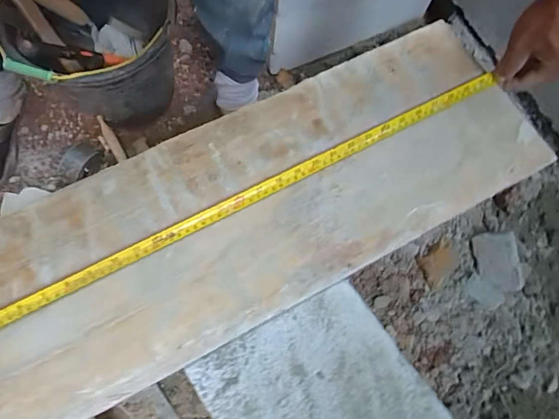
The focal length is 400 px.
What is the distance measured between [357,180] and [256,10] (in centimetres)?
32.1

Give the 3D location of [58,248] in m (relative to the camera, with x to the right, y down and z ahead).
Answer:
(-0.245, 0.044, 0.441)

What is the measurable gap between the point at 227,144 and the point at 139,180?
0.11 meters

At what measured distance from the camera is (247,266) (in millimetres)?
437

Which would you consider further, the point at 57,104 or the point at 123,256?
the point at 57,104

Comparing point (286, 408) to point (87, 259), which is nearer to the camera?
point (286, 408)

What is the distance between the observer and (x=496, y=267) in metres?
0.78

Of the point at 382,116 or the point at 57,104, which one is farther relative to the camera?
the point at 57,104

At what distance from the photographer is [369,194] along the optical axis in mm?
472

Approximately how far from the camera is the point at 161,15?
0.88m

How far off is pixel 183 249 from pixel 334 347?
0.20 m

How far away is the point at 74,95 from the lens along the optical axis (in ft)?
2.36

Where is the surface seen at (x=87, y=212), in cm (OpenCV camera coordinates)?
(-22.1, 0.4, 45.6)

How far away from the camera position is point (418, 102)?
19.90 inches

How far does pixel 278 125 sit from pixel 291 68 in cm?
58.0

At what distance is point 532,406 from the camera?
68.0cm

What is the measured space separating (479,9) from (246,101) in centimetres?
58.5

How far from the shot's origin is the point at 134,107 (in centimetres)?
81.5

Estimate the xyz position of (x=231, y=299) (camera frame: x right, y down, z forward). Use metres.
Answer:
(-0.052, 0.097, 0.424)

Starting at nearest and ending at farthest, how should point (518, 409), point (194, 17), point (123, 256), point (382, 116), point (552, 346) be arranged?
point (123, 256)
point (382, 116)
point (518, 409)
point (552, 346)
point (194, 17)

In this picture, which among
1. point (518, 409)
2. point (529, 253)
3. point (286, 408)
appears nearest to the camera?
point (286, 408)

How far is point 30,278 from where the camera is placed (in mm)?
430

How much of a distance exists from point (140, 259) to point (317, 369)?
22.4 cm
